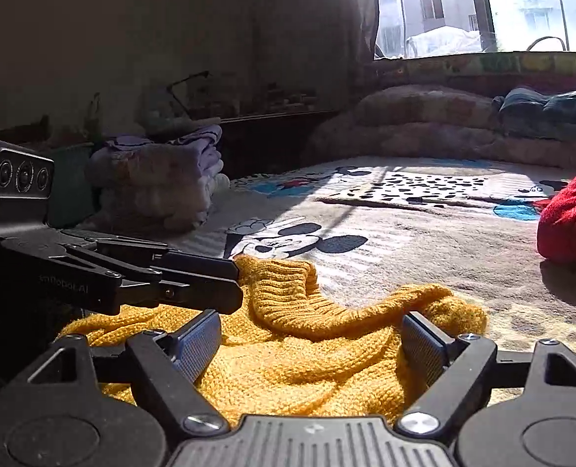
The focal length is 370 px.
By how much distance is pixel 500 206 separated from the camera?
53.1 centimetres

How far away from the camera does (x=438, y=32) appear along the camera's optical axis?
4.873 ft

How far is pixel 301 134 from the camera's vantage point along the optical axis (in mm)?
1840

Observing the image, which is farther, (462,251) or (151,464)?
(462,251)

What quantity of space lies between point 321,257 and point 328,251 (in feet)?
0.063

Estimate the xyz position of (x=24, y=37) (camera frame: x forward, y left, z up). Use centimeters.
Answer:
(129.1, 133.4, 96.3)

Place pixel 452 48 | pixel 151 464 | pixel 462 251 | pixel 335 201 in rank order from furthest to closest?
pixel 452 48 → pixel 335 201 → pixel 462 251 → pixel 151 464

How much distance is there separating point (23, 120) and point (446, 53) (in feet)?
6.720

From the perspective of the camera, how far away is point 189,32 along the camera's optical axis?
1880 millimetres

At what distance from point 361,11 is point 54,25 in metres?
1.561

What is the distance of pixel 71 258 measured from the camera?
16.3cm

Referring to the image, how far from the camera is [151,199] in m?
0.591

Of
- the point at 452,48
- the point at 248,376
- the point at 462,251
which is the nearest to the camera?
the point at 248,376

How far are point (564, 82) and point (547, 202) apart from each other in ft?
3.380

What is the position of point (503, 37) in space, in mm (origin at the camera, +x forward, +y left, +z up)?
(1294, -967, 899)

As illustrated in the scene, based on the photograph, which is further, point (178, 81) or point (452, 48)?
point (178, 81)

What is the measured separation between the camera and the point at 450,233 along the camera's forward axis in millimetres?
425

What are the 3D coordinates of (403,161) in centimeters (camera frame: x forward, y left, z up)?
(114.8, -37.5, 23.6)

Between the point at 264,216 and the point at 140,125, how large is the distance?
1.306m

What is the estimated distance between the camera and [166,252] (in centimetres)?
25.3

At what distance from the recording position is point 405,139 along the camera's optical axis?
1229 millimetres

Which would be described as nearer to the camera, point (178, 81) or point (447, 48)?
point (447, 48)

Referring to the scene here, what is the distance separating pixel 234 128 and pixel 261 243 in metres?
1.230
